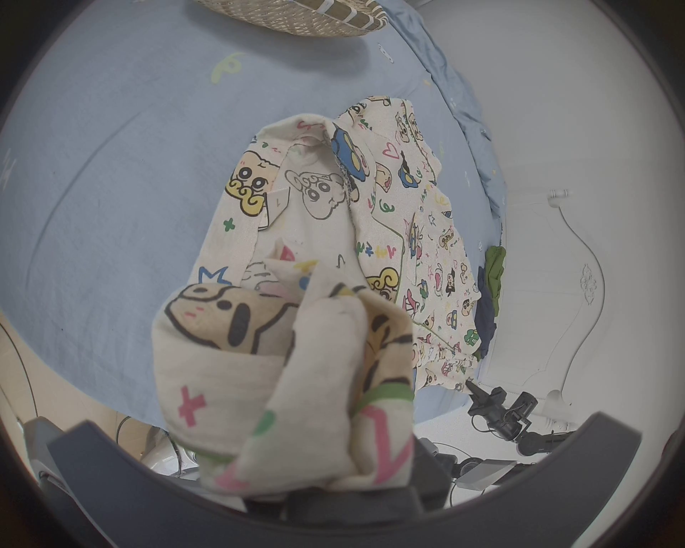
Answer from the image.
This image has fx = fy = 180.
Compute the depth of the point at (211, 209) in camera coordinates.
3.9 inches.
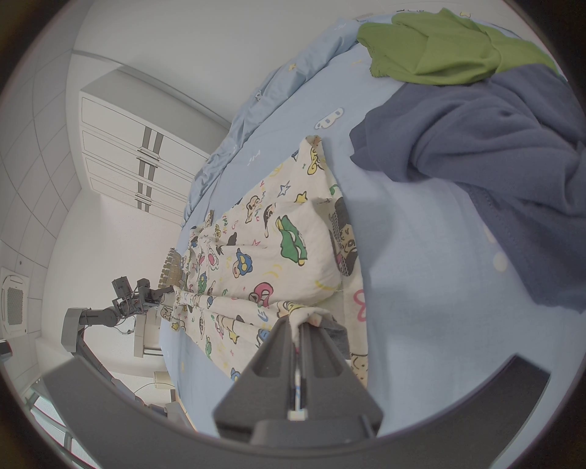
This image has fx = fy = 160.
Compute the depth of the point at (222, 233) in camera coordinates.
12.5 inches.
